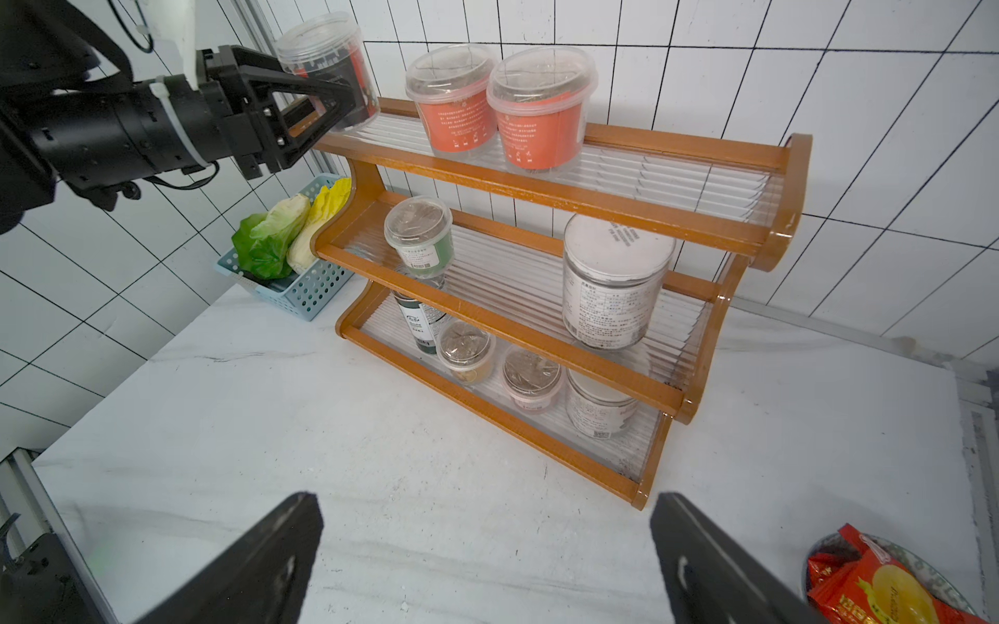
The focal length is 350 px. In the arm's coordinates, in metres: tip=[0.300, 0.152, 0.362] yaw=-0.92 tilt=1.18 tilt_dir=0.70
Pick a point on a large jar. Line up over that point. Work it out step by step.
Large jar: at (615, 258)
Where the gripper would land: (528, 604)
Offset right in the picture ≈ 0.088 m
Offset up in the picture ≈ 0.180 m
Picture right, in the arm's axes = (cos(yaw), sin(yaw)) = (cos(-0.92), sin(-0.92)) = (0.606, -0.796)
Picture up, in the arm's axes = (-sin(yaw), cos(yaw)) = (0.796, 0.606)
Move = offset right * picture right + offset up * picture up = 0.088 * (0.606, -0.796) + 0.180 * (0.796, 0.606) = (0.197, 0.039) m
Goal = tip + move = (0.300, 0.152) + (0.197, 0.039) = (0.497, 0.191) m
Distance to move = sqrt(0.197^2 + 0.039^2) = 0.201 m
Lined up to begin with (within 0.02 m)? 0.201 >= 0.02, so no
